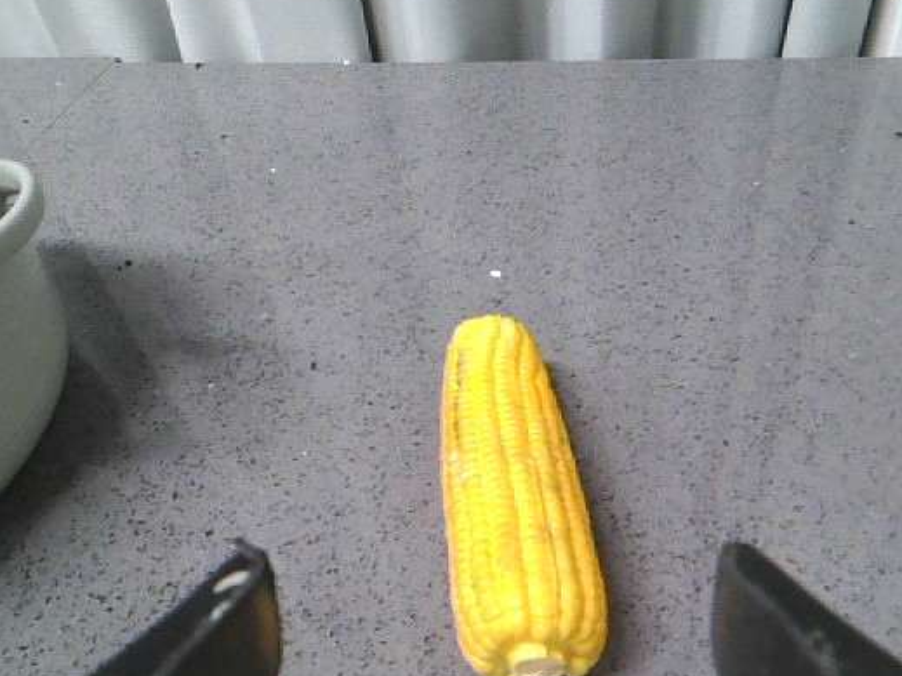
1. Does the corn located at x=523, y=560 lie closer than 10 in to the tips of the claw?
yes
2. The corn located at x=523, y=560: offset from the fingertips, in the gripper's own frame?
right: 0.4 in / down: 3.0 in / forward: 5.1 in
